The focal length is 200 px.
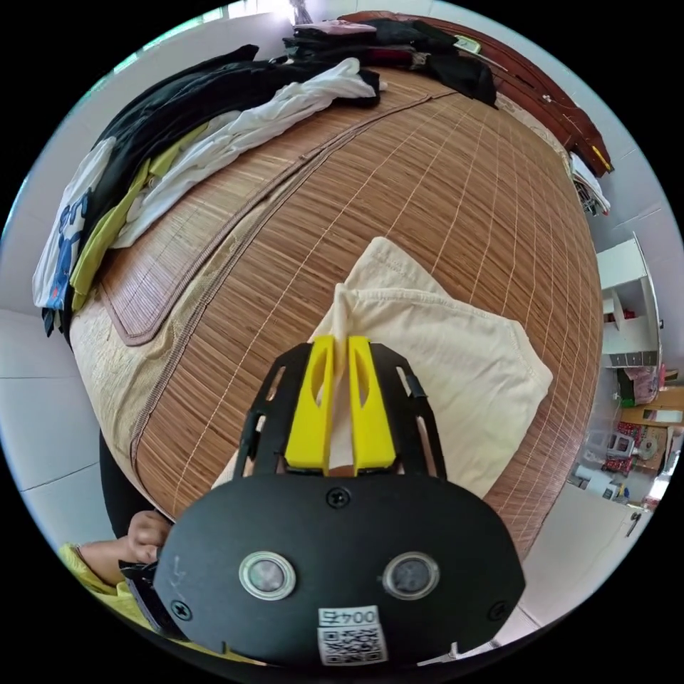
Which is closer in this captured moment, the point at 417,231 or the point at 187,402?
the point at 187,402

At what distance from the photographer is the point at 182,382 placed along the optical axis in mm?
189

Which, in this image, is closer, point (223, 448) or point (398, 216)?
point (223, 448)

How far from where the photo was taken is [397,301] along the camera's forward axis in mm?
191

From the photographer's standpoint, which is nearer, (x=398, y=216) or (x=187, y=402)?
(x=187, y=402)

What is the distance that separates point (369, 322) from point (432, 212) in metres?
0.20

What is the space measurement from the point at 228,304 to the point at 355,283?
0.483 feet

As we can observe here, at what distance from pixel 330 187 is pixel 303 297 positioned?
16.9 centimetres

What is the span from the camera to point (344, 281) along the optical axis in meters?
0.22

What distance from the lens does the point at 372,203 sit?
0.23 meters

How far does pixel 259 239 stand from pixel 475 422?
34.3cm

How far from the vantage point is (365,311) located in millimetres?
189

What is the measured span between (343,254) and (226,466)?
0.28 meters

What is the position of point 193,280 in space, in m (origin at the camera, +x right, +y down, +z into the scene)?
(-0.192, -0.084, 0.204)

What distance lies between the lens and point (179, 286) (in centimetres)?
20.1

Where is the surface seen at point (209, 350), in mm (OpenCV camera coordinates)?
(-154, 4, 199)

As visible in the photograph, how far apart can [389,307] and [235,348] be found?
17.0cm

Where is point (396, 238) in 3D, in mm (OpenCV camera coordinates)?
(66, -136, 225)

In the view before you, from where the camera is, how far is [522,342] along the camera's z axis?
198 millimetres

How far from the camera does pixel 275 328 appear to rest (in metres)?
0.21

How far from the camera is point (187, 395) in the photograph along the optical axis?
0.19m
